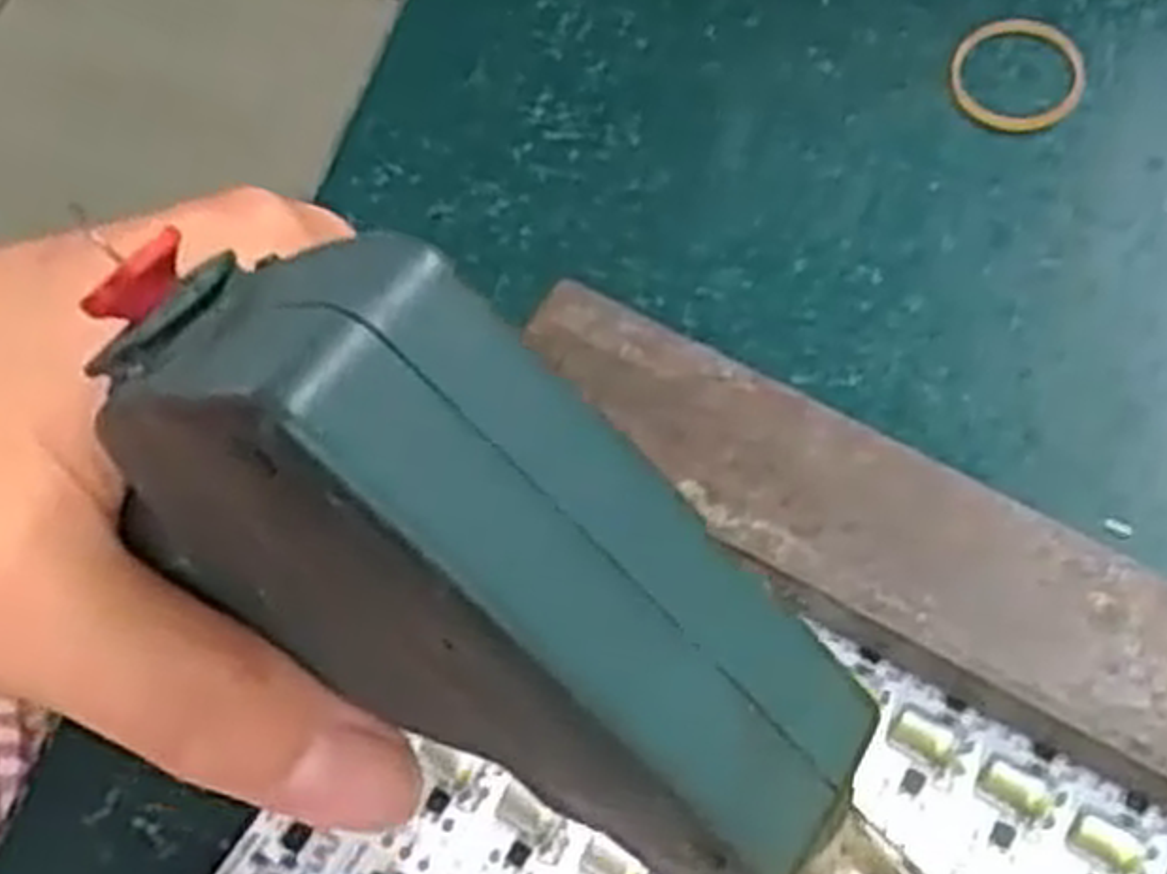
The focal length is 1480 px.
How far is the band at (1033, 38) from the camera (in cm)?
32.9
